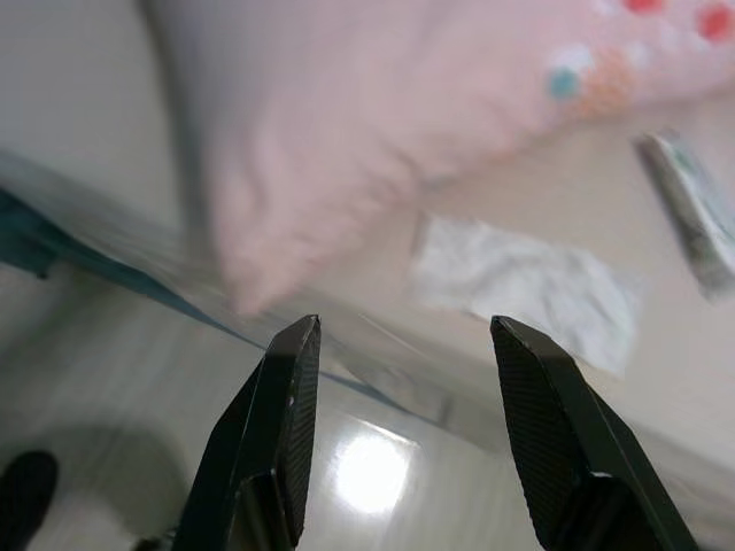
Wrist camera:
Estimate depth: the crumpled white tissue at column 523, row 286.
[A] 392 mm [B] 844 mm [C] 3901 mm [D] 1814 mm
[A] 392 mm
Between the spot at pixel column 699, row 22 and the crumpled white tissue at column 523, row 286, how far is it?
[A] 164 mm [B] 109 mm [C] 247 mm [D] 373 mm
[C] 247 mm
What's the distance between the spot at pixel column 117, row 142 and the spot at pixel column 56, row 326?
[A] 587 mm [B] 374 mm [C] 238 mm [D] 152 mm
[A] 587 mm
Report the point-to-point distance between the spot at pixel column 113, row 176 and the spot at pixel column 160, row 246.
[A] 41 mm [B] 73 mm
[B] 73 mm
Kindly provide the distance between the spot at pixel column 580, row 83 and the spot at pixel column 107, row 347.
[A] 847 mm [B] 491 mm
[A] 847 mm
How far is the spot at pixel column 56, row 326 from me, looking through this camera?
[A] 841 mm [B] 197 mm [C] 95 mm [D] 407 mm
[A] 841 mm
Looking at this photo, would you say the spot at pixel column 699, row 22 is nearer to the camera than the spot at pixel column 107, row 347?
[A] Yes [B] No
[A] Yes
